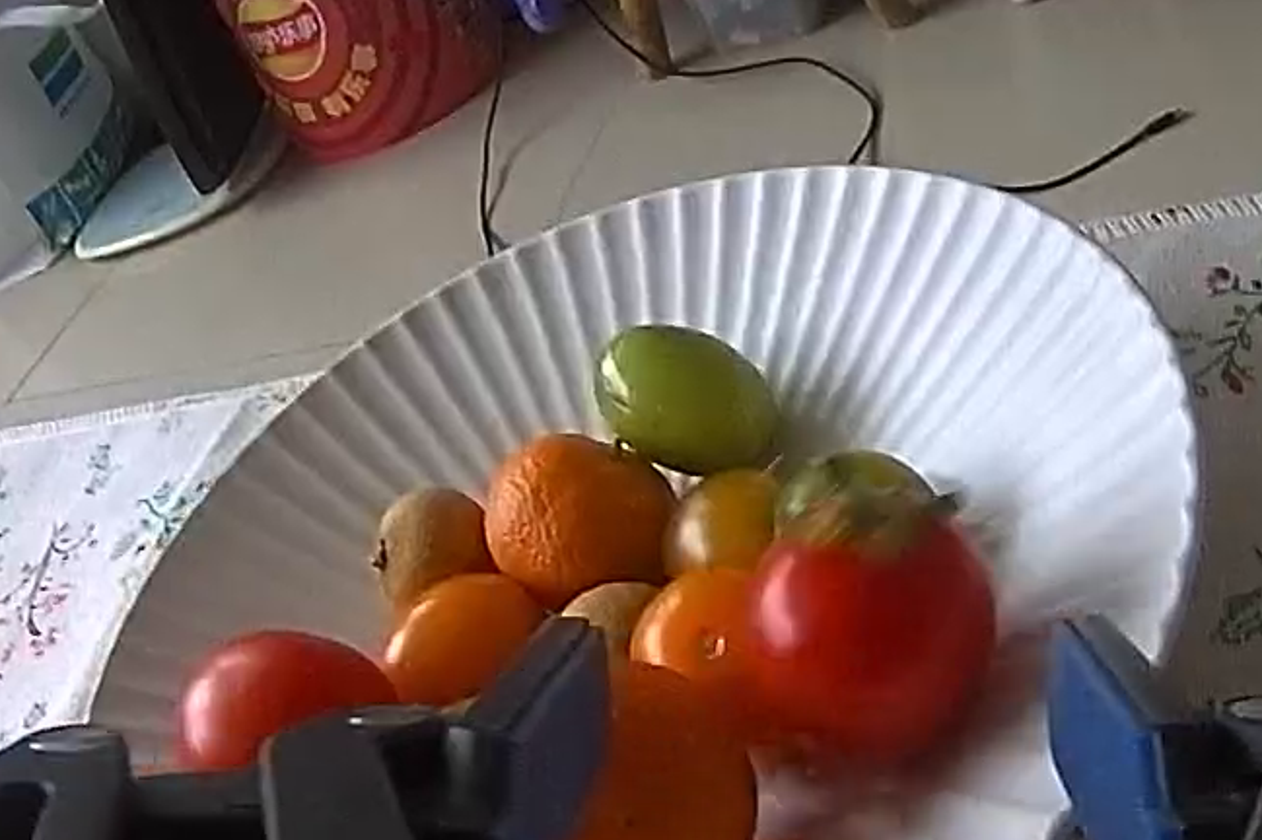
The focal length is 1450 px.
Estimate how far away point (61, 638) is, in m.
0.338
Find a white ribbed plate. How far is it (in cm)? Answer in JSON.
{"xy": [930, 319], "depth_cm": 26.9}
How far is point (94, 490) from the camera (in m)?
0.392
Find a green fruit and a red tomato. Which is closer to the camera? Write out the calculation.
Green fruit: pixel (681, 399), depth ≈ 26.4 cm
Red tomato: pixel (271, 679), depth ≈ 21.5 cm
Compare the depths: 21.5 < 26.4
Answer: red tomato
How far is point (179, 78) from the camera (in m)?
1.281
